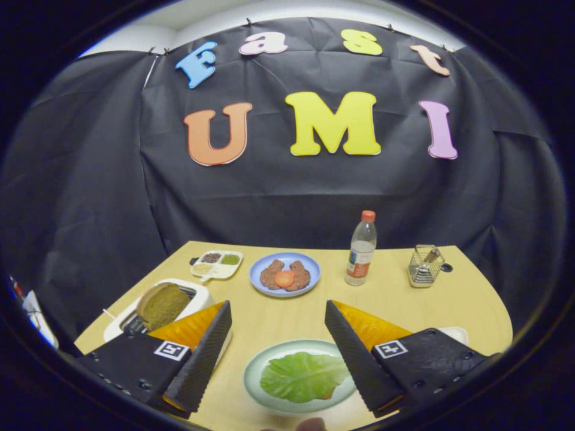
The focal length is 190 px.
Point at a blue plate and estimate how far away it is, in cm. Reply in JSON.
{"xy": [286, 256], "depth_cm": 62.3}
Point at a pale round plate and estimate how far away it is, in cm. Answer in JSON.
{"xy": [312, 346], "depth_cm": 28.5}
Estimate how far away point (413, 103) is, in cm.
51.6
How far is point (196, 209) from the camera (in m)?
0.839
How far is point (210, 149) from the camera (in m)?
0.761
